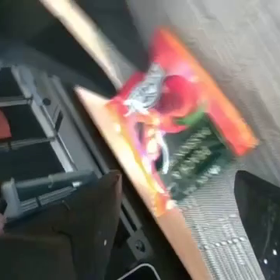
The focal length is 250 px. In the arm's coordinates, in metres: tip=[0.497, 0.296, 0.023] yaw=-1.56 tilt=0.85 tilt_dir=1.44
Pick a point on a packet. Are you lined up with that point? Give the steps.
Packet: at (179, 148)
Going straight down, the gripper lands at: (202, 175)
Error right in the image ~ -0.014 m
Error up in the image ~ 0.011 m
Image right, in the arm's axes = (cos(yaw), sin(yaw)) = (cos(-1.56), sin(-1.56)) = (0.011, -1.000)
Image up, in the arm's axes = (-sin(yaw), cos(yaw)) = (1.000, 0.011)
Move = error right * image right + error up * image up = -0.014 * (0.011, -1.000) + 0.011 * (1.000, 0.011) = (0.011, 0.014) m
New position = tip + move = (0.497, 0.296) + (0.011, 0.014) = (0.508, 0.310) m
Length of the move = sqrt(0.011**2 + 0.014**2) = 0.018 m
Lined up (within 0.02 m)? 0.018 < 0.02, so yes
